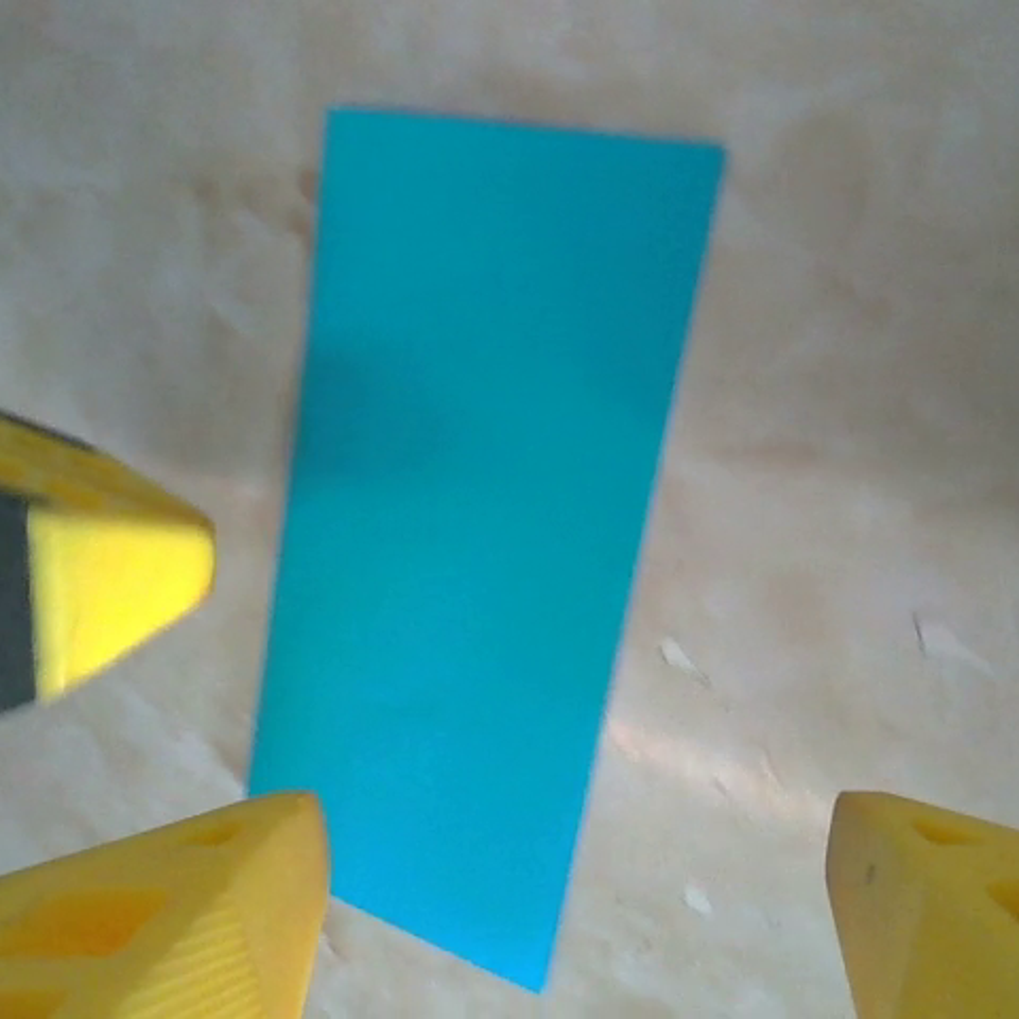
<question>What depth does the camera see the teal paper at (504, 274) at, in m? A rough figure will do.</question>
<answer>~0.18 meters</answer>
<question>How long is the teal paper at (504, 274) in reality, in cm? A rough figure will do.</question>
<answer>~20 centimeters</answer>
